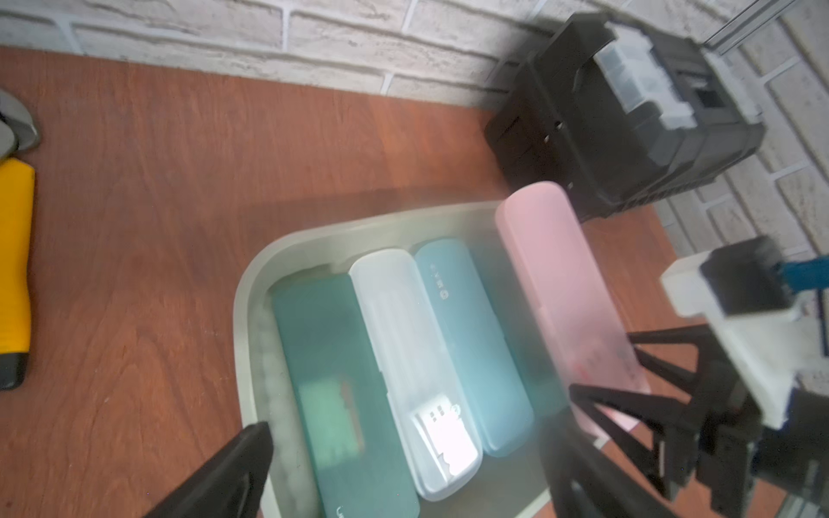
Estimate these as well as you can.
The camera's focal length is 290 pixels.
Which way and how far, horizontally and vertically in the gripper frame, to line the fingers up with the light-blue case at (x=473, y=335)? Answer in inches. 2.7 to the right, 4.7 down
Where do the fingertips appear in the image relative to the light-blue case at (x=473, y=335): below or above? below
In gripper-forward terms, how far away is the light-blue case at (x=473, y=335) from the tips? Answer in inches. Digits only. 7.3
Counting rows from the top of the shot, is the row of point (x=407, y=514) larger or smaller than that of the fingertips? larger
